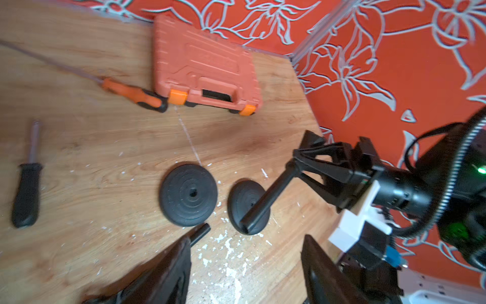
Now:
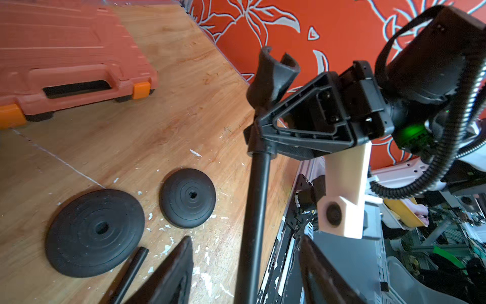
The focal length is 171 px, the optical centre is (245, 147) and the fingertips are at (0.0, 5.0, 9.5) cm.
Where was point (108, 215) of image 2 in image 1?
[199, 186]
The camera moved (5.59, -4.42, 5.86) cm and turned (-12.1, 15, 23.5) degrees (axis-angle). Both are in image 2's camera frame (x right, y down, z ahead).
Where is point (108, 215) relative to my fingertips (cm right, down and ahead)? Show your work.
Match in image 1: (199, 186)
Lens distortion: small
Corrected for the turn = (199, 186) rotated by (12.1, -15, -23.5) degrees = (164, 177)
Disparity in x = 164 − 108 = 56 px
Pixels from centre = 164 − 245 = -81 px
Depth = (focal length × move right − pixels from centre × move ahead) / disparity = (171 × 5.59 − (-81) × 5.86) / 56 = (955.89 − (-474.66)) / 56 = 1430.55 / 56 = 25.5 cm
Right of the camera ≈ -20.6 cm
Down from the camera ≈ 9.6 cm
Offset = (right, down, depth) − fingertips = (-20.6, 9.6, 25.5) − (0.0, 5.0, 9.5) = (-20.6, 4.6, 16.0) cm
Between the fingers? no
